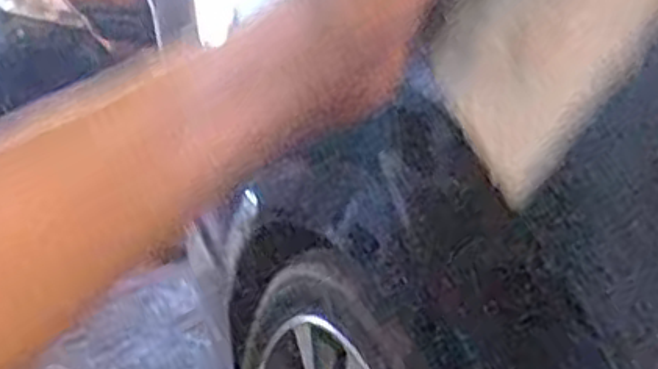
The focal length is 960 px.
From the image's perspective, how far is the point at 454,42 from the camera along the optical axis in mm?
364

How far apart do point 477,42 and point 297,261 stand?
2.181 ft

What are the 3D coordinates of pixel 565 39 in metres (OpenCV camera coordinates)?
(0.078, -0.049, 0.332)

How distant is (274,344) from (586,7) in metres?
0.770

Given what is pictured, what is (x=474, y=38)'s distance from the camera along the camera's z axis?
35.5 cm

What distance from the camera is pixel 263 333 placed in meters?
1.062

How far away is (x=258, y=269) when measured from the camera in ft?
3.658

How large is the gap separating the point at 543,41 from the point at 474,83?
2.8cm

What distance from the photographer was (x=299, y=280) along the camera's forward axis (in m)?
0.996

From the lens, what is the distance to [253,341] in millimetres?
1082

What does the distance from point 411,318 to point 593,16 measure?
596 mm

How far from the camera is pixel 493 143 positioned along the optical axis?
0.339m

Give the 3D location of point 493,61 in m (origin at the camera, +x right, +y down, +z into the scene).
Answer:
(0.057, -0.044, 0.348)

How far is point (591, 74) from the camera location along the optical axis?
32.4 centimetres

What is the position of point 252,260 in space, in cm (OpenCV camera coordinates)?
(-9.1, 8.9, 113.2)

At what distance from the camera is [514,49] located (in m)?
0.345
